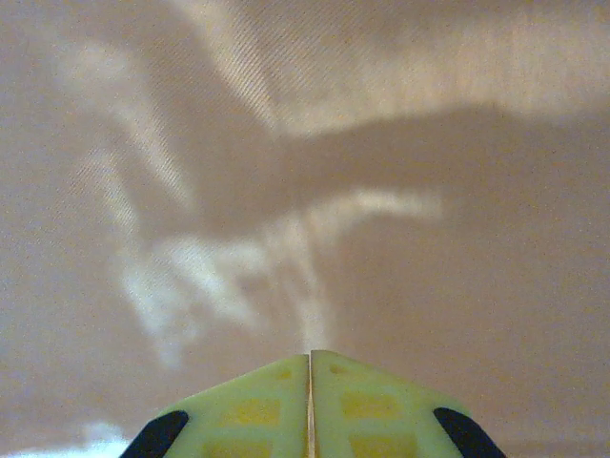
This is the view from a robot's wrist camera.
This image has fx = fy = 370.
how much deeper in the frame is pixel column 89, row 426 than pixel column 198, row 77

roughly 3 in

Distance from camera to pixel column 358, row 301: does it exceed 9.7 in?

no

Range to pixel column 204, row 116?

roughly 5 in

